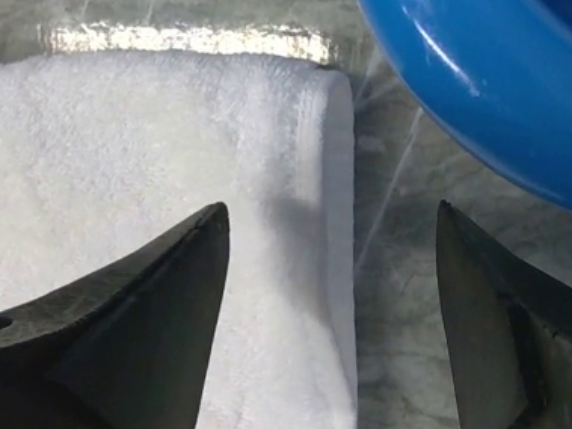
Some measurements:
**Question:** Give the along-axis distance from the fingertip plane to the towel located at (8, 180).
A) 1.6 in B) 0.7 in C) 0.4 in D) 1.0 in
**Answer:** A

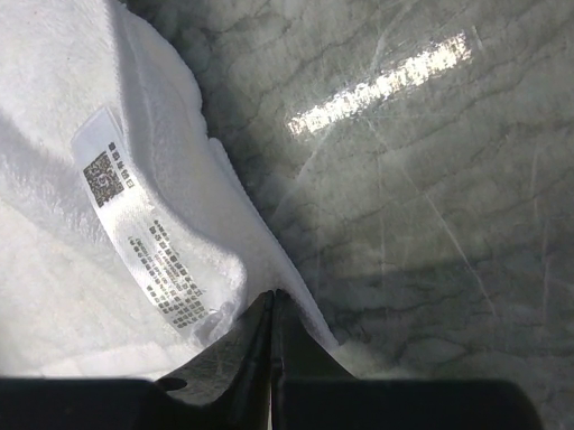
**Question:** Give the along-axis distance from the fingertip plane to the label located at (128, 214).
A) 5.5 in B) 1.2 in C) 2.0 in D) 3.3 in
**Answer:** B

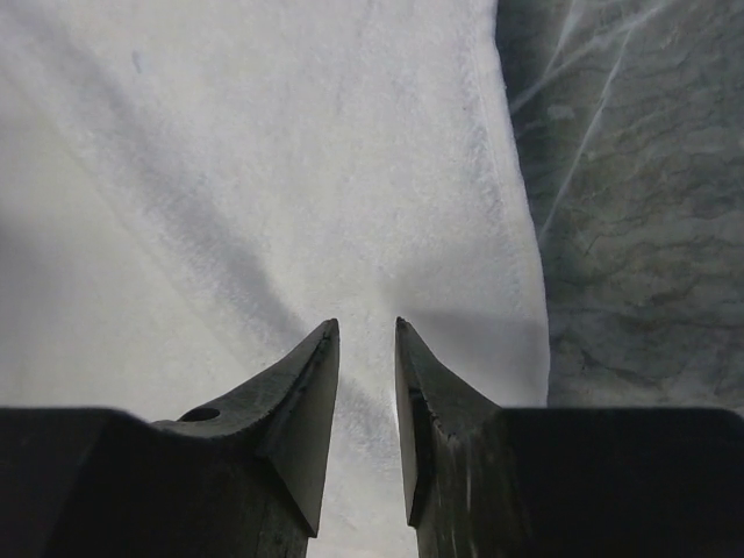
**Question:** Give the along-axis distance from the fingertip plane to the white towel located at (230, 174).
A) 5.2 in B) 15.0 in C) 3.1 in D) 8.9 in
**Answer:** C

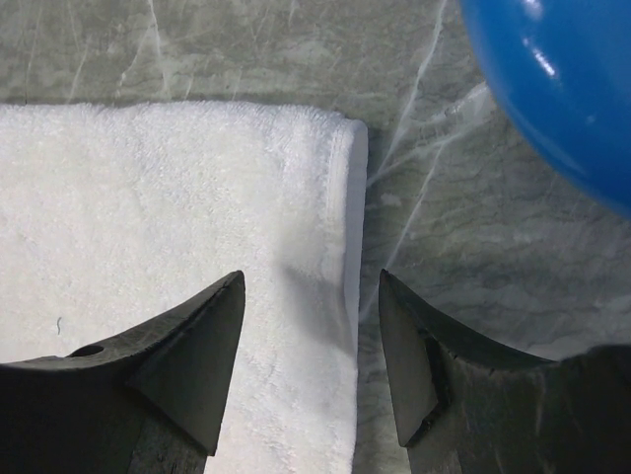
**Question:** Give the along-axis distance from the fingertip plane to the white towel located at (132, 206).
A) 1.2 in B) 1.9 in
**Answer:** B

